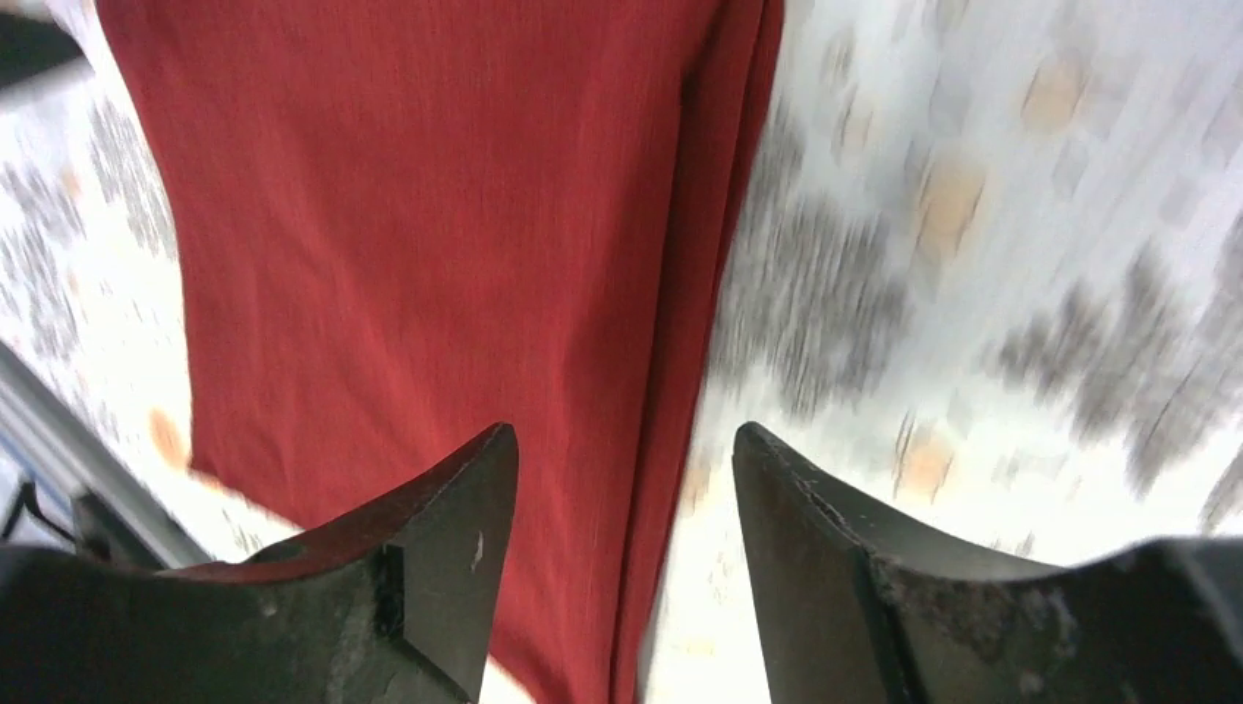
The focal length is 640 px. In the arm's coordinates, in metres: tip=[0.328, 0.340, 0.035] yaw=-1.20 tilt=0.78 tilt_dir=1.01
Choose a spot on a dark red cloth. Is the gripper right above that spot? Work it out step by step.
Dark red cloth: pixel (455, 167)
Spot straight below the gripper: (677, 402)
Gap right in the picture ~ -0.069 m
Gap up in the picture ~ 0.062 m
Picture right, in the arm's axes = (cos(yaw), sin(yaw)) = (cos(-1.20), sin(-1.20)) = (0.362, -0.932)
Picture up, in the arm's axes = (-sin(yaw), cos(yaw)) = (0.932, 0.362)
Move = gap right * picture right + gap up * picture up = -0.069 * (0.362, -0.932) + 0.062 * (0.932, 0.362) = (0.033, 0.087) m
Goal = tip + move = (0.328, 0.340) + (0.033, 0.087) = (0.361, 0.427) m
Length of the move = sqrt(0.033**2 + 0.087**2) = 0.093 m
Lined up (within 0.02 m)? 0.093 >= 0.02, so no
